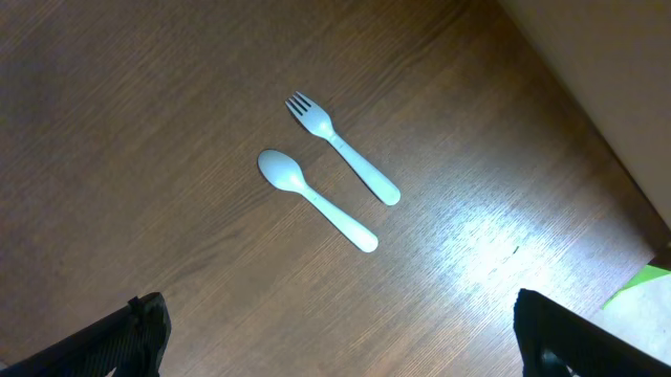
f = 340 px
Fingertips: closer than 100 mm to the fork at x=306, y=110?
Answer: nope
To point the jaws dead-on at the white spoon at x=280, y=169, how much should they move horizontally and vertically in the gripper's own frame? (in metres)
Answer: left 0.056 m; down 0.058 m
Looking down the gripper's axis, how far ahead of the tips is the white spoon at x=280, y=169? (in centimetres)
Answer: about 25.6 cm
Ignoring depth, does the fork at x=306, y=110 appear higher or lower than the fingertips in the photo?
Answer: higher
